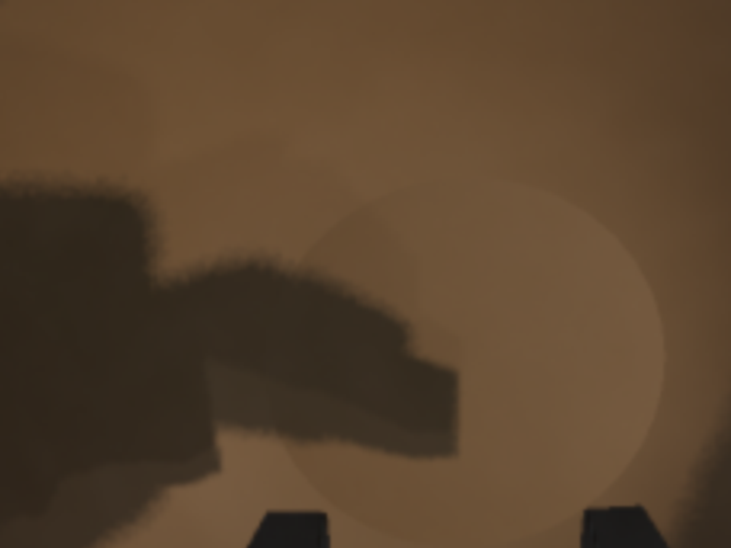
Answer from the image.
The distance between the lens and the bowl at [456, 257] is 137 mm.
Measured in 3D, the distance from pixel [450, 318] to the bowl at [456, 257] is 12 mm.
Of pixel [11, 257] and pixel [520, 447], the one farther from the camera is pixel [520, 447].
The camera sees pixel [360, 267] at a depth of 139 mm.
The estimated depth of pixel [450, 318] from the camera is 140 mm.
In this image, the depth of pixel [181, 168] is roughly 122 mm.
